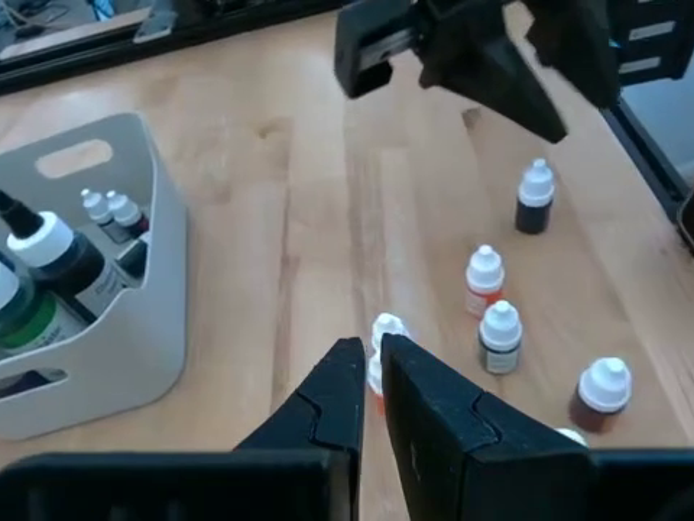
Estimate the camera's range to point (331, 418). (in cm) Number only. 6.7
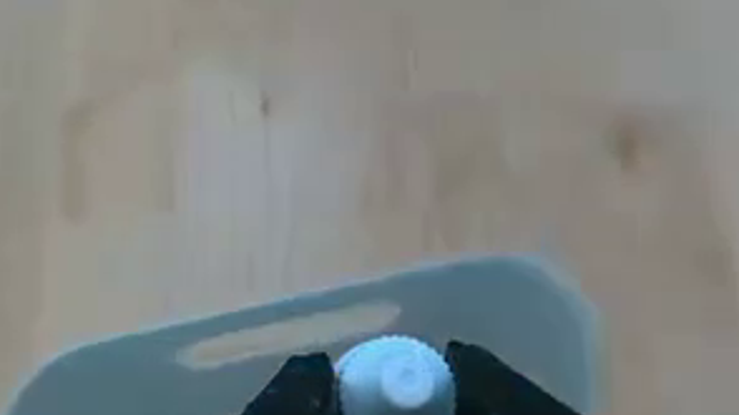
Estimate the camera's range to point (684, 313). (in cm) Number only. 26.7
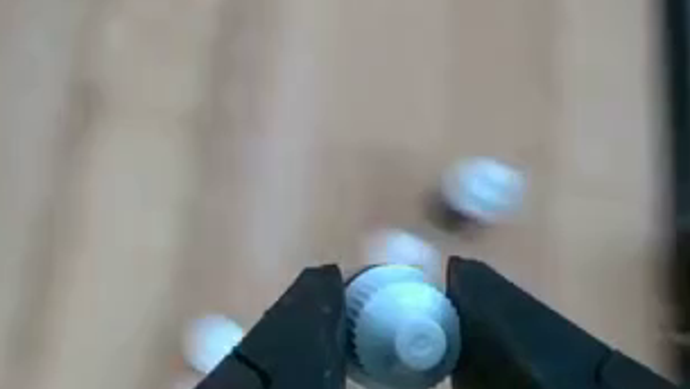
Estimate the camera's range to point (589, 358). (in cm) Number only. 7.5
